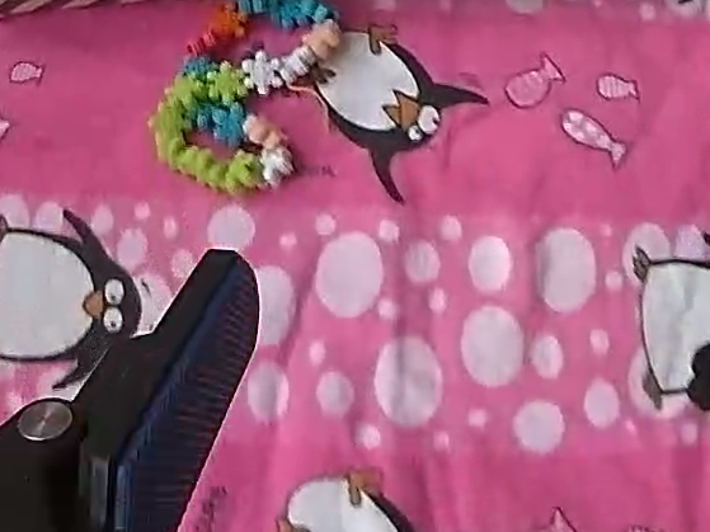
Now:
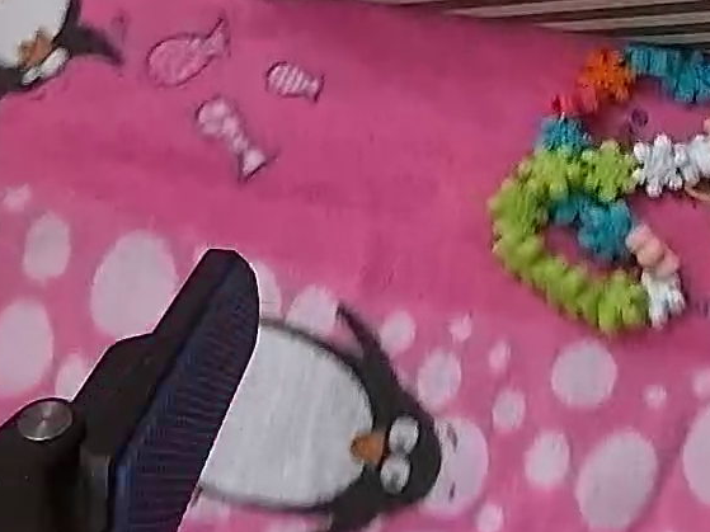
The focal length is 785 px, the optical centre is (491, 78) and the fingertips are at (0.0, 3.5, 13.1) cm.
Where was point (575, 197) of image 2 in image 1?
[203, 105]
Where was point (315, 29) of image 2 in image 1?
[39, 36]
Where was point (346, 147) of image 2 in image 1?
[62, 108]
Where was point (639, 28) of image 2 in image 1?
out of view
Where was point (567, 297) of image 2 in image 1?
[200, 173]
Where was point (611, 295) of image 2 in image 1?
[232, 166]
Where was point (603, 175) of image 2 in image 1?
[221, 87]
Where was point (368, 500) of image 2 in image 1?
[97, 342]
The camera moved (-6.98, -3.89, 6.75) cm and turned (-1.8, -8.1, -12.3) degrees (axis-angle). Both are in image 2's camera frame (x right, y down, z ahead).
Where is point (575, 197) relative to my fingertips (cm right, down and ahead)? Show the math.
Same point in image 1: (203, 105)
Lens distortion: small
With the camera's turn undone = (203, 105) rotated by (1.8, 8.1, 12.3) degrees = (326, 32)
Shift in x = 326 - 575 = -249 px
Pixels from centre = 326 - 491 = -165 px
Depth = (focal length · move right - pixels from centre · move ahead) / shift = (785 · (-6.98) - (-165) · 6.75) / (-249) = (-5479.3 - (-1113.75)) / (-249) = -4365.55 / (-249) = 17.5 cm
Right of the camera = (x - centre x) · depth / focal length = (575 - 491) · 17.5 / 785 = 1.9 cm
Down from the camera = (y - centre y) · depth / focal length = (197 - 78) · 17.5 / 785 = 2.7 cm
From the fingertips = (right, down, depth) - fingertips = (1.9, 2.7, 17.5) - (0.0, 3.5, 13.1) = (1.9, -0.8, 4.4) cm
Between the fingers? no
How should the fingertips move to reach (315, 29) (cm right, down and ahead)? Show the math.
Same point in image 1: (39, 36)
Lens distortion: too large to triangulate
Estimated depth ≈ 18.3 cm
Right of the camera = (x - centre x) · depth / focal length = (315 - 491) · 18.3 / 785 = -4.1 cm
Down from the camera = (y - centre y) · depth / focal length = (29 - 78) · 18.3 / 785 = -1.1 cm
From the fingertips = (right, down, depth) - fingertips = (-4.1, -1.1, 18.3) - (0.0, 3.5, 13.1) = (-4.1, -4.6, 5.2) cm
Between the fingers? no
